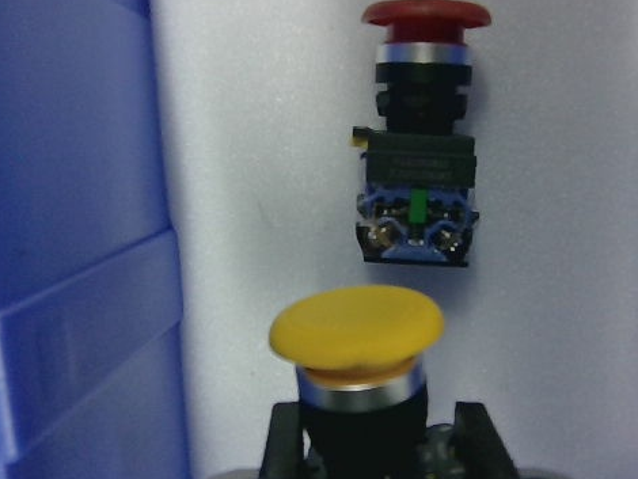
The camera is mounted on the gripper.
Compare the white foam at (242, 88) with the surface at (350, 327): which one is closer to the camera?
the surface at (350, 327)

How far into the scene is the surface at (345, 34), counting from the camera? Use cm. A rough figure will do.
approximately 21 centimeters

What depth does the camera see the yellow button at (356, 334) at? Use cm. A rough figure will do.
approximately 14 centimeters

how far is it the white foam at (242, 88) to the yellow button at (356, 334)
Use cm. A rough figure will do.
approximately 11 centimeters

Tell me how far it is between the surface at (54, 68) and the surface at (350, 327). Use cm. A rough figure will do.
approximately 9 centimeters

